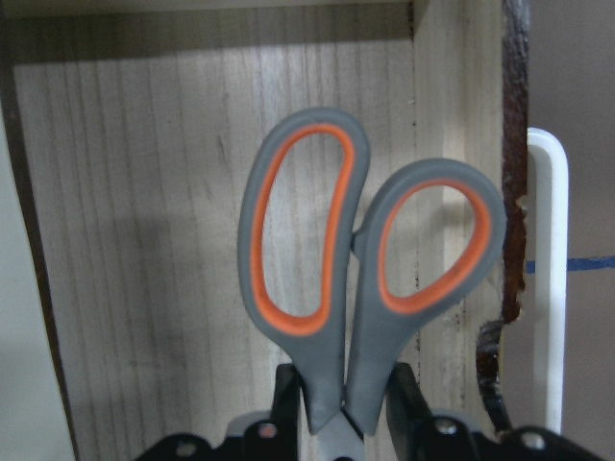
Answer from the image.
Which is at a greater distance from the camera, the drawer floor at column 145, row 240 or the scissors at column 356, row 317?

drawer floor

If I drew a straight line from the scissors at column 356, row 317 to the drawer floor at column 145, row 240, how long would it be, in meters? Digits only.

0.123

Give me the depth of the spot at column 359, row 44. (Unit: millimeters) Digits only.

205

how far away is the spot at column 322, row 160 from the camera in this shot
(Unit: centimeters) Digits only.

21.4

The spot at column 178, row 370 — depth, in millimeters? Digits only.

226

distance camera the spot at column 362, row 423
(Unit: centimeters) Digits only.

14.5

